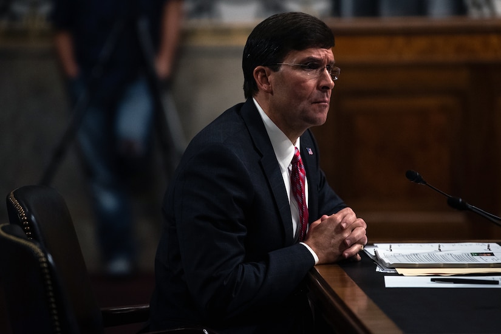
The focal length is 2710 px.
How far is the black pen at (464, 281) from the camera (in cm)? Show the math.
Opposite edges: (430, 280), (499, 282)
Physical span across the view: about 14.5 cm
Apparent span = sqrt((499 - 430)^2 + (282 - 280)^2) = 69 px
Depth = focal length * physical span / apparent span = 2710 * 14.5 / 69 = 569.5 cm
